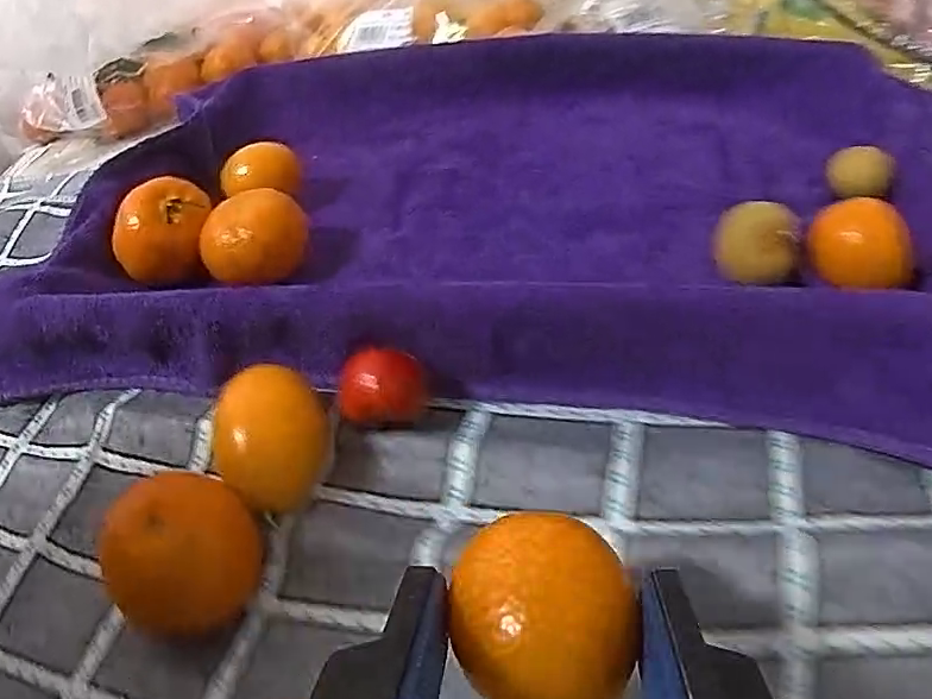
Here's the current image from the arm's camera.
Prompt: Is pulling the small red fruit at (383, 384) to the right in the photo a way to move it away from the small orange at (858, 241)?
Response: no

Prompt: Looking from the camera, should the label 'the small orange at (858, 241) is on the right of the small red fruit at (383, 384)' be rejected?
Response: no

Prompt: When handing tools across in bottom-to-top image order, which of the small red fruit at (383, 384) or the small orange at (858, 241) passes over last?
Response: the small orange

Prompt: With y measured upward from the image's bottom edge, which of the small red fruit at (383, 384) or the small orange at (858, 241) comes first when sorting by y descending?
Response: the small orange

